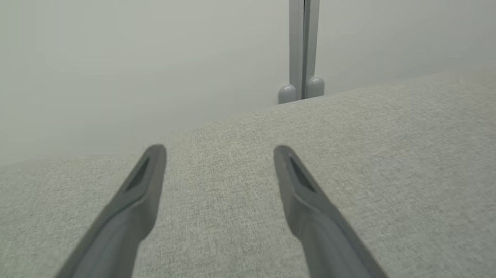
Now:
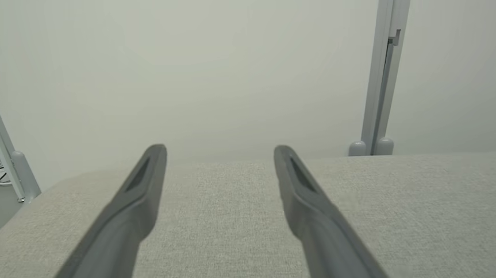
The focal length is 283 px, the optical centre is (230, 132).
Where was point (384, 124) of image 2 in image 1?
[312, 63]
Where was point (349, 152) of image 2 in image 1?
[279, 99]
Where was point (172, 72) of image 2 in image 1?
[35, 29]
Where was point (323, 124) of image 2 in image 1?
[245, 72]
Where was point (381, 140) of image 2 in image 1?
[311, 80]
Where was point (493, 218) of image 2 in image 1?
[466, 164]
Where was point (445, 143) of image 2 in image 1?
[377, 75]
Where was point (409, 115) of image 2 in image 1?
[337, 48]
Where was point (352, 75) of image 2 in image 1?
[269, 7]
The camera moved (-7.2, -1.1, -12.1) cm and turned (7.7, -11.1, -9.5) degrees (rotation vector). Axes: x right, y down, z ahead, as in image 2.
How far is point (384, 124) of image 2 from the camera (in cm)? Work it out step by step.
Match in image 1: (312, 63)
Lens distortion: small
Without the rotation = (312, 63) rotated by (-7.7, 11.1, 9.5) degrees = (381, 118)
Parallax in y = 118 - 124 = -6 px, too small to triangulate
Estimated depth ≈ 70.0 cm
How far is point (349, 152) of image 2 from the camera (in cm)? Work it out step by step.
Match in image 1: (279, 99)
Lens distortion: small
Without the rotation = (279, 99) rotated by (-7.7, 11.1, 9.5) degrees = (340, 150)
Parallax in x = 340 - 349 = -9 px, too small to triangulate
Estimated depth ≈ 72.7 cm
